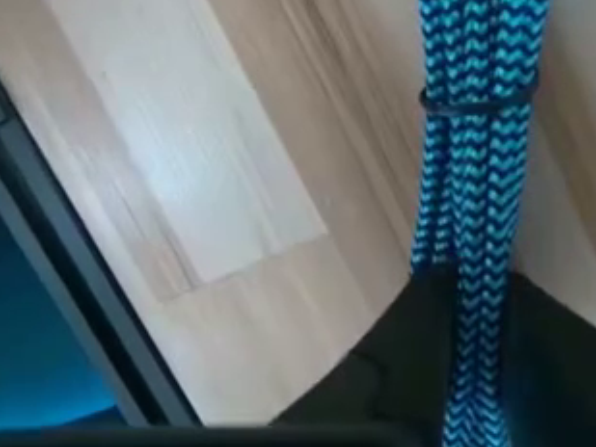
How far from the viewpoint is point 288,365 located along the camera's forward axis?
0.14 metres

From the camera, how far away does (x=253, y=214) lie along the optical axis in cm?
12.7

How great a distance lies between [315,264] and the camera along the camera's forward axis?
125 mm

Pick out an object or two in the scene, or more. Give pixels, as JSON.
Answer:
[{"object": "teal braided USB cable", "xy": [473, 93]}]

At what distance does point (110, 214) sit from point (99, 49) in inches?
1.40

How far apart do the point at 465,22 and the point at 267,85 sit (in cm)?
4.1

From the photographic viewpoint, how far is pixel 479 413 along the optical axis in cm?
10.3

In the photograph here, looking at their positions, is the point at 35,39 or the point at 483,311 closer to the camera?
the point at 483,311

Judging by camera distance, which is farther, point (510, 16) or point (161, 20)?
point (161, 20)

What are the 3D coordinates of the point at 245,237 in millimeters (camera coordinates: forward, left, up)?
(130, 10, -3)

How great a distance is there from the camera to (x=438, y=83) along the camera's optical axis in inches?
3.53

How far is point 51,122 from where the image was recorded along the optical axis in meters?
0.14

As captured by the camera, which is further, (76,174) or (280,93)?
(76,174)

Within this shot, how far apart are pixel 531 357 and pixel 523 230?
32 mm

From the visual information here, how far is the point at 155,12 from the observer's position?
119 millimetres

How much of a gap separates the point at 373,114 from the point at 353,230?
0.075 feet

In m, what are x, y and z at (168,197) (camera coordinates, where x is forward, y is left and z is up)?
(0.135, 0.025, 0.005)

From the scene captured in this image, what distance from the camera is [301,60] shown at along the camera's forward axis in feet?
0.36
